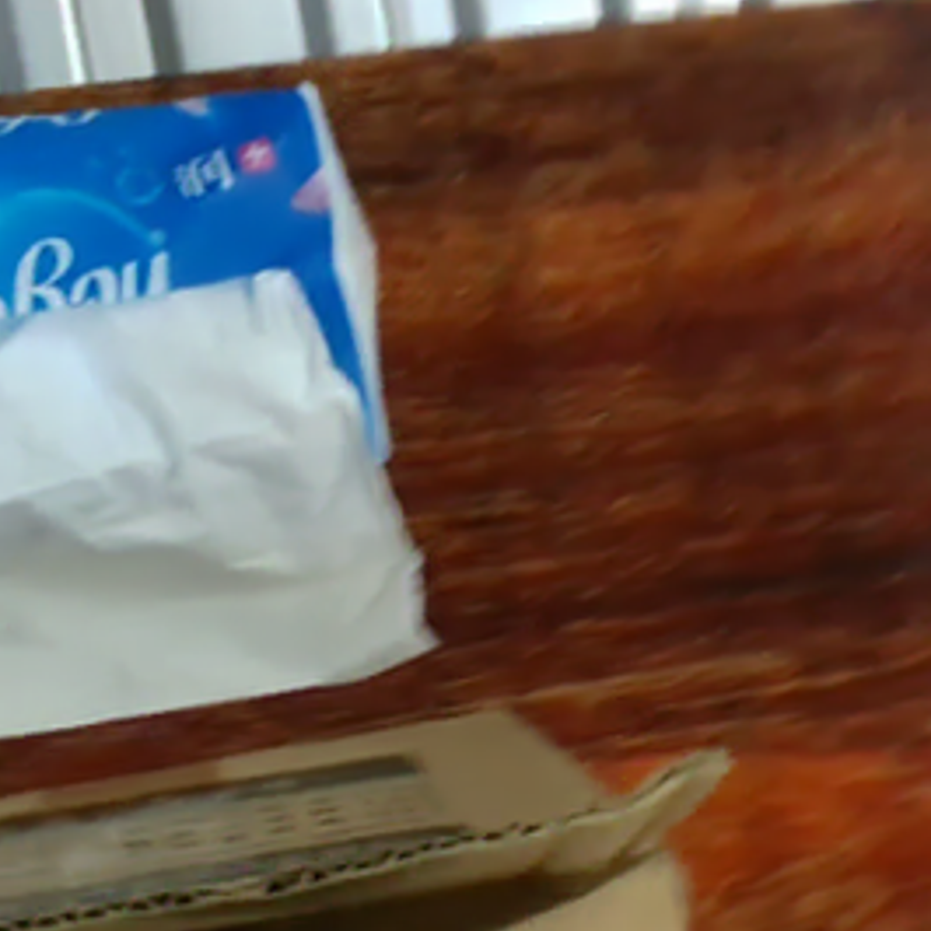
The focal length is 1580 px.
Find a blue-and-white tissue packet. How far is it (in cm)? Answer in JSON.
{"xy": [54, 299], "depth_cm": 35.7}
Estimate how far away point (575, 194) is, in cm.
42.5
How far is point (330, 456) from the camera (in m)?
0.370
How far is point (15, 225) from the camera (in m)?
0.358
